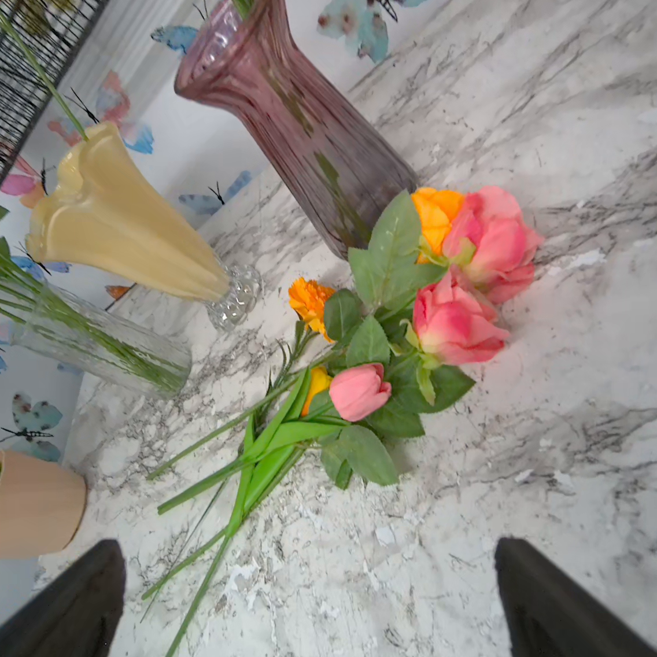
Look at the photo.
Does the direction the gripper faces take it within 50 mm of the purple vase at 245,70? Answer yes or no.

No.

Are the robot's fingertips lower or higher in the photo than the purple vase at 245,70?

In the photo, the robot's fingertips appear lower than the purple vase at 245,70.

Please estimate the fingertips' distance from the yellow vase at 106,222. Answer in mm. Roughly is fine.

347 mm in a straight line.

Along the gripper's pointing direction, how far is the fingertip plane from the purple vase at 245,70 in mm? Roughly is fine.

Approximately 226 mm.

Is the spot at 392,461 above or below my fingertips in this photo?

The spot at 392,461 appears above the fingertips in the photo.

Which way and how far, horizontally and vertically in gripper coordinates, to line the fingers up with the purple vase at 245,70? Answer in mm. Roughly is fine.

Go 37 mm left and 122 mm up.

